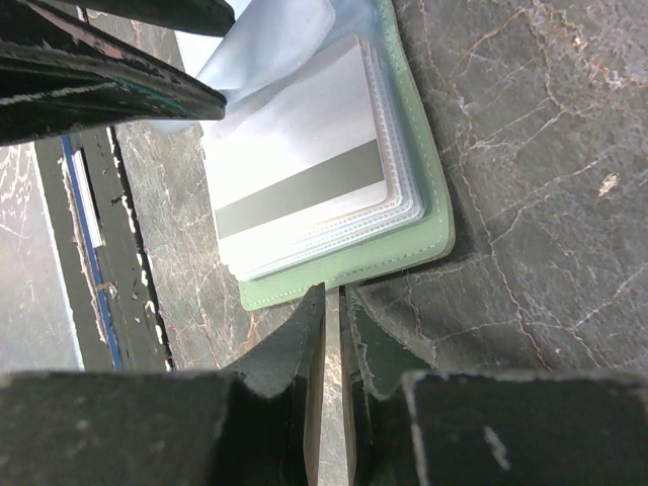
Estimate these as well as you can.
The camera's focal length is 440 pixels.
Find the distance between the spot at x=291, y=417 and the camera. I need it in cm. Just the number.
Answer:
6.7
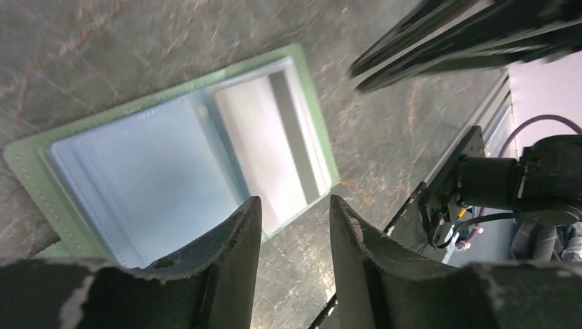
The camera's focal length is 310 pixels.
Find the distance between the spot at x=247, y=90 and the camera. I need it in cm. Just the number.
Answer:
16.9
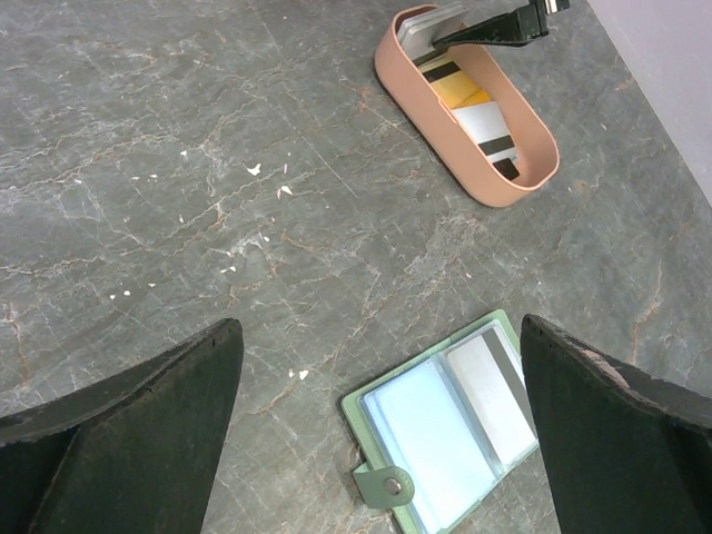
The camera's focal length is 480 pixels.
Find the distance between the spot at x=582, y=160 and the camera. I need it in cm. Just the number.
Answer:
52.2
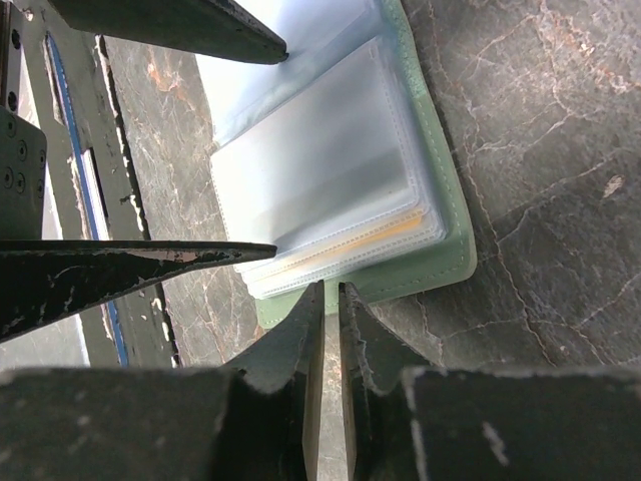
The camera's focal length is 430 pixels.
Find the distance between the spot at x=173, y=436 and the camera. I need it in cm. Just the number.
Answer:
3.1
